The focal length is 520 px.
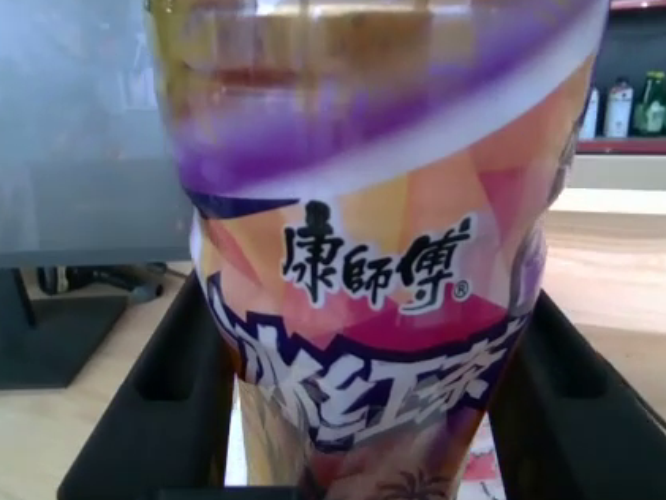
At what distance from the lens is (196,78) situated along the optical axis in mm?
64

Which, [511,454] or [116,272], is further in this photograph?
[116,272]

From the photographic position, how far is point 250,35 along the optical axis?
5.8cm

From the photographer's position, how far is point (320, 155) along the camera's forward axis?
6.3 centimetres

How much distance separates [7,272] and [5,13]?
26.4 cm

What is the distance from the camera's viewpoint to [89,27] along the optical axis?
496 millimetres

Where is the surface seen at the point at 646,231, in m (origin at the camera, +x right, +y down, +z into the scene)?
(0.302, -0.017, 0.517)

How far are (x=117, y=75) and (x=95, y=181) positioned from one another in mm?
105

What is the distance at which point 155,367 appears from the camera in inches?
3.42

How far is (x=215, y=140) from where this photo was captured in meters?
0.07

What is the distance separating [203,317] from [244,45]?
56 mm

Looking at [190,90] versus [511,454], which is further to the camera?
[511,454]

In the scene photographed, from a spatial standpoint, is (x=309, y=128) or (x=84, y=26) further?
(x=84, y=26)

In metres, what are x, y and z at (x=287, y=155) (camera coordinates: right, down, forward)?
(-0.006, -0.011, 0.063)

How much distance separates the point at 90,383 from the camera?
508 mm

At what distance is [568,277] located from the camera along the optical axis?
0.56m

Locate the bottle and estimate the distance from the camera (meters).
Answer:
[382,296], 0.072 meters
